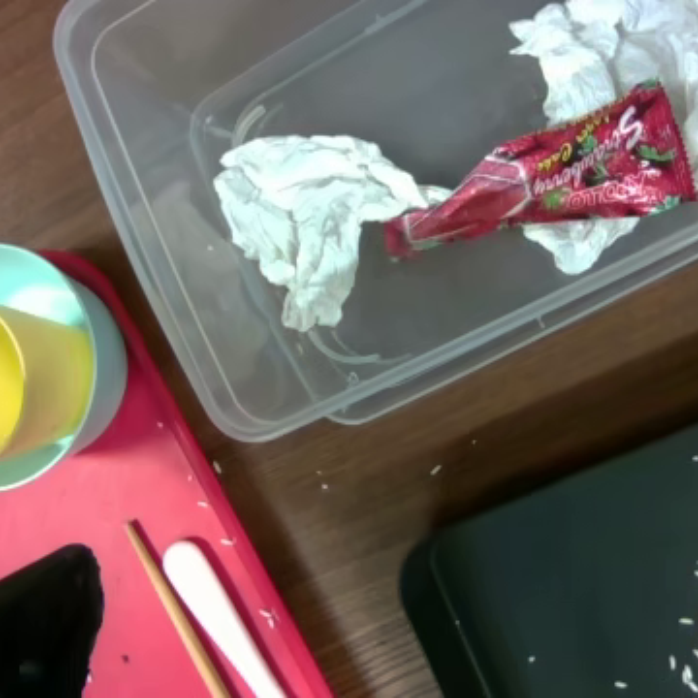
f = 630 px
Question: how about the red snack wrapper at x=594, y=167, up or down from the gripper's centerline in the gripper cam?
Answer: Up.

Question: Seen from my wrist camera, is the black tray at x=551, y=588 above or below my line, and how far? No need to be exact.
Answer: Down by 16 cm.

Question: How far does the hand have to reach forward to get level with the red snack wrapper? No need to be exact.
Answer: 21 cm.

